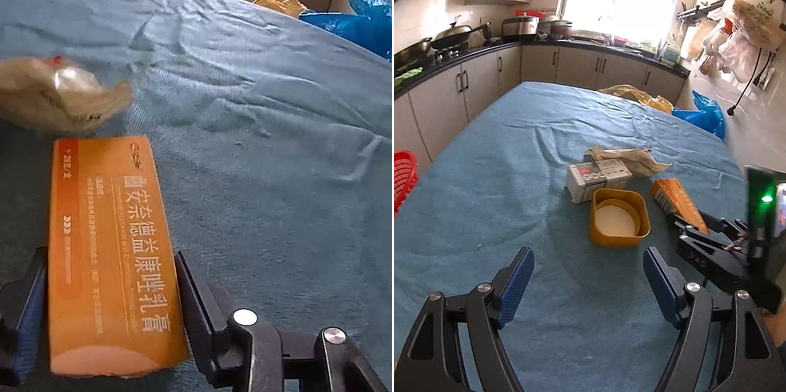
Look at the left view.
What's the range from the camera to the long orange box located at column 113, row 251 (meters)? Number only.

0.106

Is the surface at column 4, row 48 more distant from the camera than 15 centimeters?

yep

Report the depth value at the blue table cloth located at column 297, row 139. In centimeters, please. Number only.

21.5

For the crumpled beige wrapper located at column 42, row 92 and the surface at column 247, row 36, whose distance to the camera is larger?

surface at column 247, row 36

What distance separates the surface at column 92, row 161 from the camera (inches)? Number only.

5.1

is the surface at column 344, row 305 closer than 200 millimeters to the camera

yep

